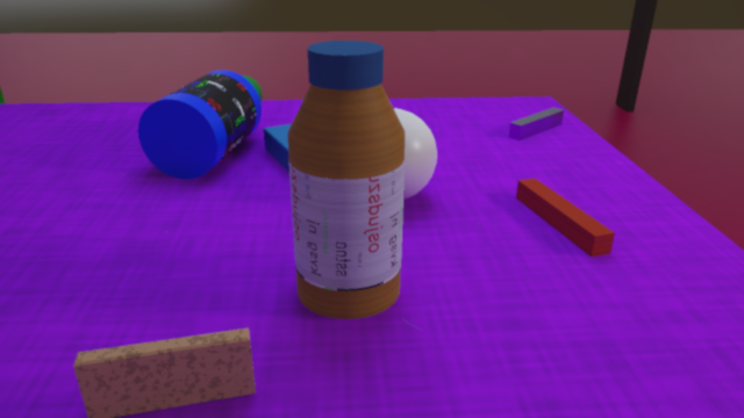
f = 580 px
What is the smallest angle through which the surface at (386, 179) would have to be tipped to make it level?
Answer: Around 90°.
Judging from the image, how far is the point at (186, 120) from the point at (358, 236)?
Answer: Around 7 inches.
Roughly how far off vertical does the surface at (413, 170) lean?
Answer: Around 1°.
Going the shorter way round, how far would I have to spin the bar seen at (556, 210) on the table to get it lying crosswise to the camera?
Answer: Around 72°.
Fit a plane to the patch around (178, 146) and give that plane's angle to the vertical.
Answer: Around 0°.
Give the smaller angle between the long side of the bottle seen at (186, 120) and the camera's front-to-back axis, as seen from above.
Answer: Around 11°.
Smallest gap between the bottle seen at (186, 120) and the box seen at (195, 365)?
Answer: Around 8 inches.
